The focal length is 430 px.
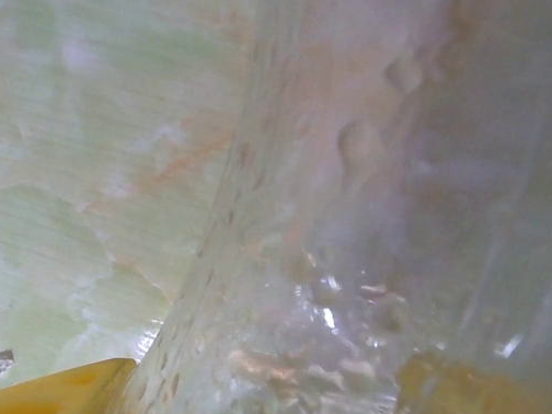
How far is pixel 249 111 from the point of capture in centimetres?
11.4

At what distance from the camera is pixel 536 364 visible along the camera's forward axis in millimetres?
116

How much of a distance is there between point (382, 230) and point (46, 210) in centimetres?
9.5

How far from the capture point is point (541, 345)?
0.115 meters

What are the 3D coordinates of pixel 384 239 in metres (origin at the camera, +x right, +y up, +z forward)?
(0.029, -0.009, 0.114)

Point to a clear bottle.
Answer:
(375,230)

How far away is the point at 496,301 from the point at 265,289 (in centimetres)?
6.1

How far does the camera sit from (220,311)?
114 mm

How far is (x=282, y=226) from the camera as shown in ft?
0.373

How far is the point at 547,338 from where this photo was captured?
0.377ft

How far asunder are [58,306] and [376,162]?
10.1 cm

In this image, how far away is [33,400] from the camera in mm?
69

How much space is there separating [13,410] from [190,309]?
0.054 m

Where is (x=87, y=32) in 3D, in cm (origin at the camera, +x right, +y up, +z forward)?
(-5.1, 4.7, 11.5)

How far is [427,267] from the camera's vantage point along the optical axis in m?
0.114
